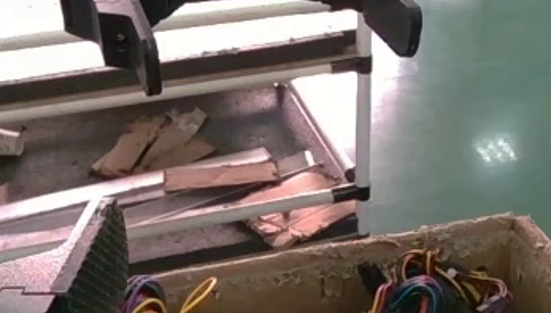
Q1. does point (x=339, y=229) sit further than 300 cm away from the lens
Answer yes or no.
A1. no

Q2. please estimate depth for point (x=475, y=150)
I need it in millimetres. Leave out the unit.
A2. 2372

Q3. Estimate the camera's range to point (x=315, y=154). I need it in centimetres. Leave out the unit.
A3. 156.5

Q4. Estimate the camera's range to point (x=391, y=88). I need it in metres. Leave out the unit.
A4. 2.814

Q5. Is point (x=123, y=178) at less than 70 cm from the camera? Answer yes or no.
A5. no

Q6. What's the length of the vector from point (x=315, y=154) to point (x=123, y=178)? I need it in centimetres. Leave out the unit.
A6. 42.7

